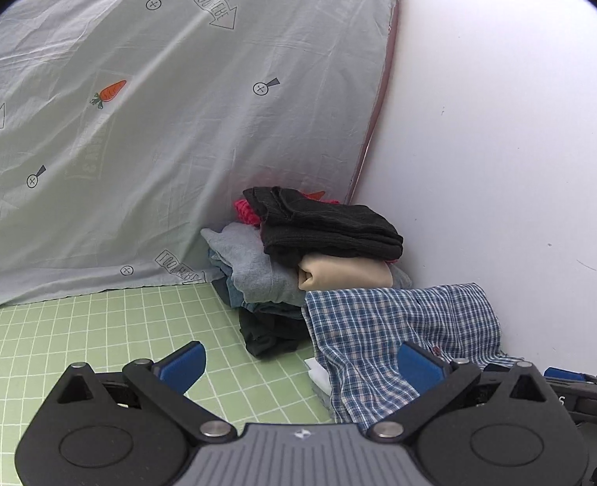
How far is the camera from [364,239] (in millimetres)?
430

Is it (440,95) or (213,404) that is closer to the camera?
(213,404)

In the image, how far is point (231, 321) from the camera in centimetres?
49.4

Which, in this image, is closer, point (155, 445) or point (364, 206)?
point (155, 445)

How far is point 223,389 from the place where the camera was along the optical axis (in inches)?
13.83

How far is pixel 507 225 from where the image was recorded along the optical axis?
358 mm

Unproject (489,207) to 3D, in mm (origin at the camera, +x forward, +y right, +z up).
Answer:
(385, 298, 63)

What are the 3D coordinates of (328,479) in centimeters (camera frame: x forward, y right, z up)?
(4.1, 0.5, -4.3)

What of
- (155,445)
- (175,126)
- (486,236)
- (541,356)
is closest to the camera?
(155,445)

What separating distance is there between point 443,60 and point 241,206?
47.2 cm

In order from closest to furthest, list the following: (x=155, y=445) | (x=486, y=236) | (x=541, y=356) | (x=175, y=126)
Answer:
(x=155, y=445) < (x=541, y=356) < (x=486, y=236) < (x=175, y=126)

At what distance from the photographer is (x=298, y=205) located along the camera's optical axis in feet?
1.385

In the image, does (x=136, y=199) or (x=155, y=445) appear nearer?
(x=155, y=445)

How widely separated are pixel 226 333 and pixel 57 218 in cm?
42.0

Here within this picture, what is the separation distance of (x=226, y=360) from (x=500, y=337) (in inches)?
16.25

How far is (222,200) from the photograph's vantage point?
0.546m

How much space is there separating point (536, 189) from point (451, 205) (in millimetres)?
162

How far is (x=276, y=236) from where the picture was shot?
0.371 metres

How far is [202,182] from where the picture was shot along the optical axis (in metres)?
0.524

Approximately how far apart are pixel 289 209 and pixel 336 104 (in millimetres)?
289

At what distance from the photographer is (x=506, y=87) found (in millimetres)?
321

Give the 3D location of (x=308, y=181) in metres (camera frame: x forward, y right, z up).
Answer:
(0.602, 0.021, 0.129)

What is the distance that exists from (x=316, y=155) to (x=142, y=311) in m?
0.452
